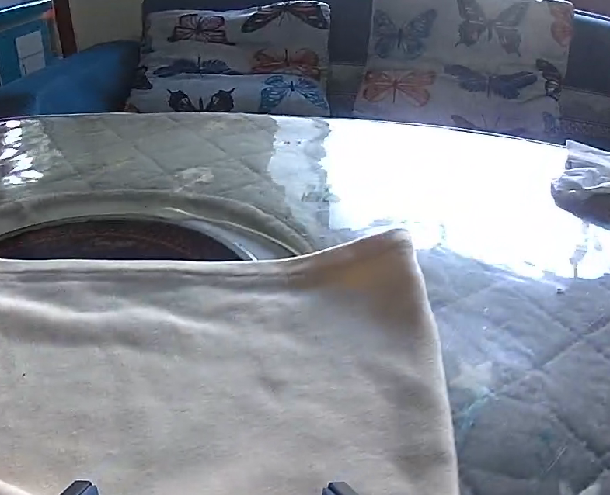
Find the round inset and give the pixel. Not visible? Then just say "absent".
(124, 240)
